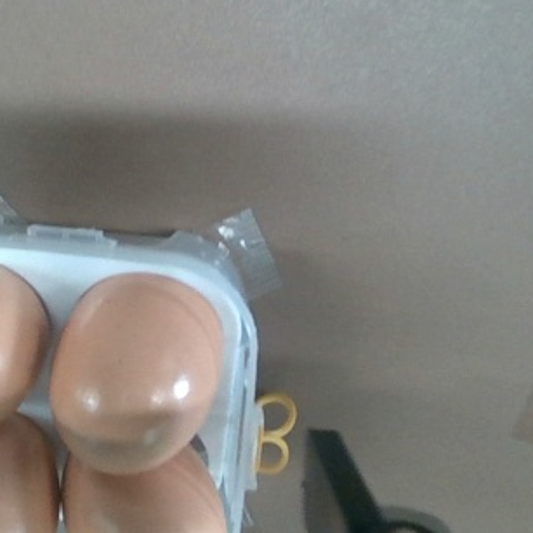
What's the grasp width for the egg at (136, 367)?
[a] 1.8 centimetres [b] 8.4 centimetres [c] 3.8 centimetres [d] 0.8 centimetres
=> c
